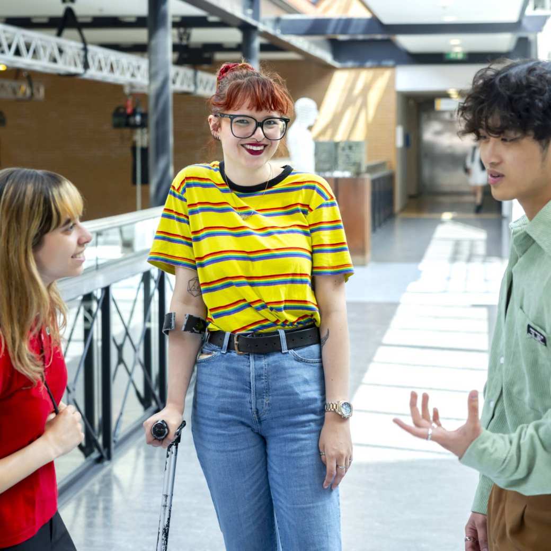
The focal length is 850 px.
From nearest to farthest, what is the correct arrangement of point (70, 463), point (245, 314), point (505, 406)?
point (505, 406) < point (245, 314) < point (70, 463)

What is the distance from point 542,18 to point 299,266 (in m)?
12.0

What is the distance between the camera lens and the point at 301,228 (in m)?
1.74

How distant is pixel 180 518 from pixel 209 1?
7194mm

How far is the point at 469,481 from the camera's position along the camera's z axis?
12.6ft

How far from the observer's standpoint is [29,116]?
67.8ft

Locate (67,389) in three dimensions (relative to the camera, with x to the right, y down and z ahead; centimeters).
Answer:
(-89, 49, 367)

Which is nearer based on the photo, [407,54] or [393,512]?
[393,512]

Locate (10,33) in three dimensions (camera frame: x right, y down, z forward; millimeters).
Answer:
(-3281, -3005, 10586)

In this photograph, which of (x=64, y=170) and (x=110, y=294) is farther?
(x=64, y=170)

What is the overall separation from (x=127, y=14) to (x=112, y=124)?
5137 millimetres

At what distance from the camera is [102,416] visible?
13.0 ft

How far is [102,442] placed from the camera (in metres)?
4.05

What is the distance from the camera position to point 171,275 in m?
5.33

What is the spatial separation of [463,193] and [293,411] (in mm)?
25696

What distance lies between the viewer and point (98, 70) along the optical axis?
13867 millimetres

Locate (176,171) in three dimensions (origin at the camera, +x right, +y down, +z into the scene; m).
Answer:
(-2.33, -2.46, 20.17)

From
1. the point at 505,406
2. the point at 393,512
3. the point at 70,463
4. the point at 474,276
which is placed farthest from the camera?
the point at 474,276

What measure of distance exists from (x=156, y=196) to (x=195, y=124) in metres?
12.0

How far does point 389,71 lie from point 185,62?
4905mm

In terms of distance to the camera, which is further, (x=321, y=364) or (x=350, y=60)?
(x=350, y=60)

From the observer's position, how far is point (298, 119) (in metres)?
9.62

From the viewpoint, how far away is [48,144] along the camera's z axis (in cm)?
2075
